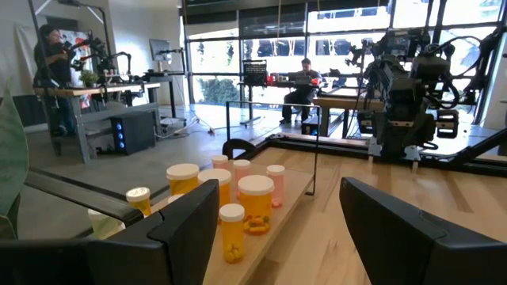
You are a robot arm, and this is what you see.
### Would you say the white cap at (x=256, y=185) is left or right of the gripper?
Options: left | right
left

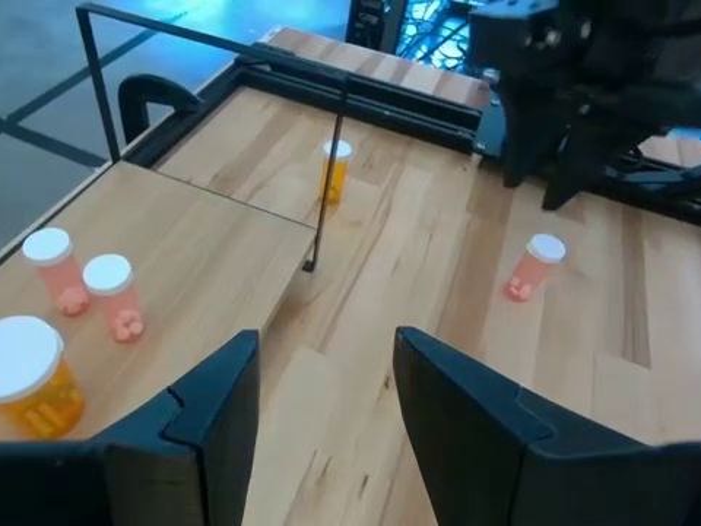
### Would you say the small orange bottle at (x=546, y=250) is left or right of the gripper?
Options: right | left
right

